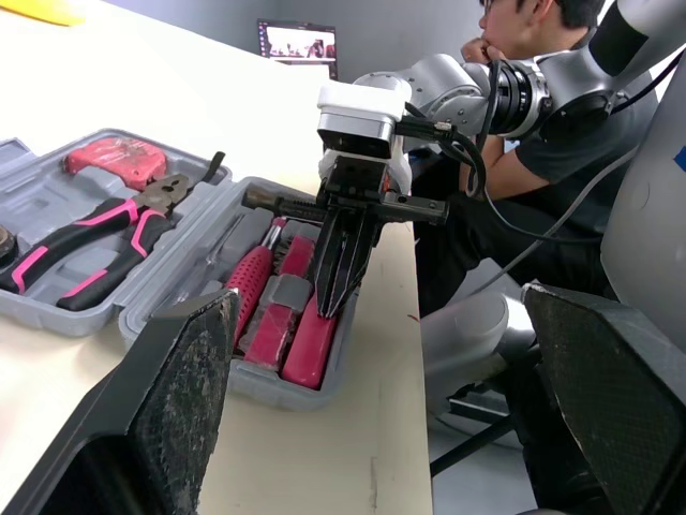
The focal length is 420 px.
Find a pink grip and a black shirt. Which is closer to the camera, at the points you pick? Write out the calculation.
Pink grip: pixel (308, 354), depth ≈ 23.2 cm
Black shirt: pixel (570, 163), depth ≈ 83.8 cm
Comparison: 23.2 < 83.8
Closer to the camera: pink grip
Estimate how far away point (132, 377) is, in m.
0.06
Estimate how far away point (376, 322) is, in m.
0.30
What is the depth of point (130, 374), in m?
0.06
